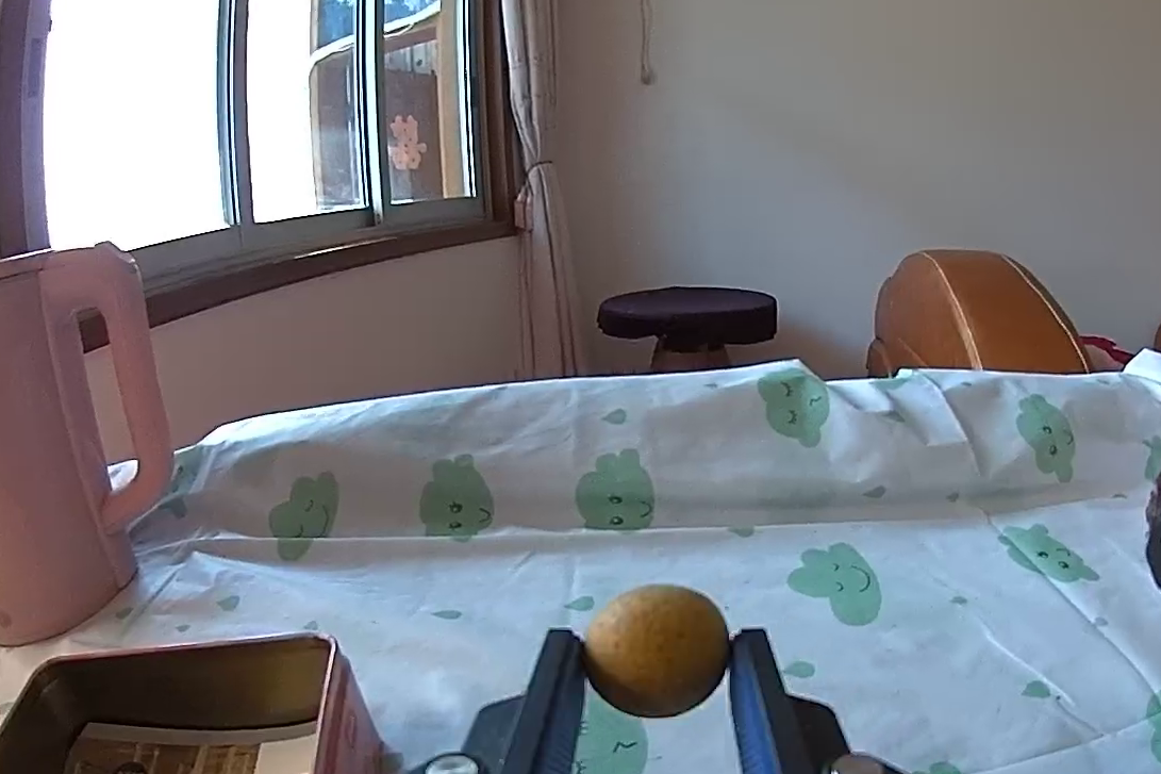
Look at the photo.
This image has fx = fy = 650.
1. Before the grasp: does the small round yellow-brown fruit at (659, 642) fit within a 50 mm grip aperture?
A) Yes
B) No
A) Yes
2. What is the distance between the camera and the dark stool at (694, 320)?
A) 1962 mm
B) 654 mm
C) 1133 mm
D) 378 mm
A) 1962 mm
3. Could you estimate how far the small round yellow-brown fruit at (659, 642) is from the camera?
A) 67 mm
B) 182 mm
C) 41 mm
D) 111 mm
D) 111 mm
